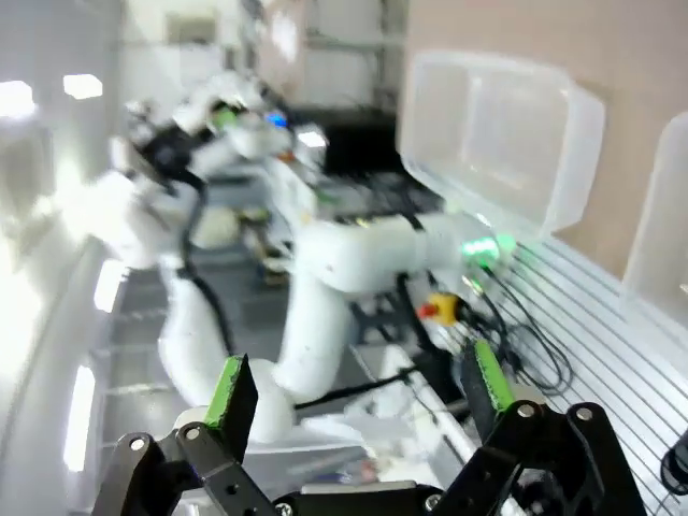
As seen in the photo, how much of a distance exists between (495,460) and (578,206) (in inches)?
17.61

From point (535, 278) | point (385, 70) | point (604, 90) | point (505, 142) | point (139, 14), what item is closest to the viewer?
point (604, 90)

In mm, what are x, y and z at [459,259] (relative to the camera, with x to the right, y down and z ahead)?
(232, -13, 764)

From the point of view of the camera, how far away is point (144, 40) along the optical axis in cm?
354.6

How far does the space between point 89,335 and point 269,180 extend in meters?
2.142

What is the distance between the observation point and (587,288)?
570 millimetres

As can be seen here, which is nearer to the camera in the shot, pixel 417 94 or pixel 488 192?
pixel 488 192

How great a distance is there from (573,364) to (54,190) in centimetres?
321.1

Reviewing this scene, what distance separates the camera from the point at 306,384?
711mm

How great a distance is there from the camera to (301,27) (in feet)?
4.593

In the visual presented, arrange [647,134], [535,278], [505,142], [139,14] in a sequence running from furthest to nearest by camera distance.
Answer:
1. [139,14]
2. [535,278]
3. [505,142]
4. [647,134]

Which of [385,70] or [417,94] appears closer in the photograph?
[417,94]

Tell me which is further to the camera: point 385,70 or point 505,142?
point 385,70

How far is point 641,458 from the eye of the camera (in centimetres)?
45.5

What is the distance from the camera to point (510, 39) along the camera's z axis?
481mm

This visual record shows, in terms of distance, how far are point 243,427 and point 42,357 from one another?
276.7 cm

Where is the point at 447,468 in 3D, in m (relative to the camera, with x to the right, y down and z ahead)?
(0.248, 0.484, 0.827)

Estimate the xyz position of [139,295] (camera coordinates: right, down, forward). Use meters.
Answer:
(-2.363, 0.337, 4.087)

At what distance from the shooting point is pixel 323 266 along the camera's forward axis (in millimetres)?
673

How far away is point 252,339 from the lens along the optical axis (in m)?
3.947

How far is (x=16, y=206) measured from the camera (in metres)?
1.764

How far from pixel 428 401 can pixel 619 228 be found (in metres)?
0.660

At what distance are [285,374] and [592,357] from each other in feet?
1.847
